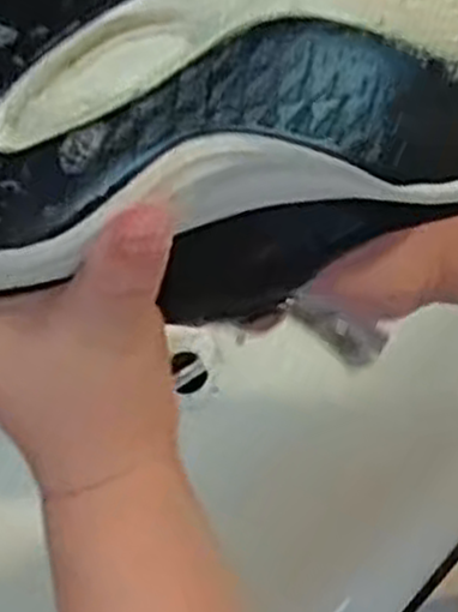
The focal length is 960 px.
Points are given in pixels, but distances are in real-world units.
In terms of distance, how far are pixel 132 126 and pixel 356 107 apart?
2.26 inches

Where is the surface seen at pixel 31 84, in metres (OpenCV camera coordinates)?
(-0.051, -0.057, 0.258)

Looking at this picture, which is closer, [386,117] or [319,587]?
[386,117]

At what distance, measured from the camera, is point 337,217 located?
0.270m

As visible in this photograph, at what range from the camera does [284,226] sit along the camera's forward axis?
0.275 metres

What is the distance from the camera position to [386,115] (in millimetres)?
241

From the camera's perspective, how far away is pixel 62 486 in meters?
0.311

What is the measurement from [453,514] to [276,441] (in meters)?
0.135

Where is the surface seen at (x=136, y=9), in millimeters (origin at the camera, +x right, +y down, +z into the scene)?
(-24, -77, 257)

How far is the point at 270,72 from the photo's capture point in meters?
0.246

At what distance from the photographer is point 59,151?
0.828ft

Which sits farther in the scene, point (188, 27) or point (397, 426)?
point (397, 426)

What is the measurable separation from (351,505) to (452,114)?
0.467 m

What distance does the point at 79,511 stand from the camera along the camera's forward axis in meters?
0.309

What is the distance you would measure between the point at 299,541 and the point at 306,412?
3.59 inches

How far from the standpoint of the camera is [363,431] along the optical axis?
67.6 centimetres

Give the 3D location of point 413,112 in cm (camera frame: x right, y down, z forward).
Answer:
(4.7, -4.9, 24.1)

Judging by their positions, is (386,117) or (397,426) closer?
(386,117)

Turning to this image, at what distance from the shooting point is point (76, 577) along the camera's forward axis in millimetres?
311

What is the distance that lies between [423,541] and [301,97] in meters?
0.477

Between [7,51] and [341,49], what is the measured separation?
0.287 feet
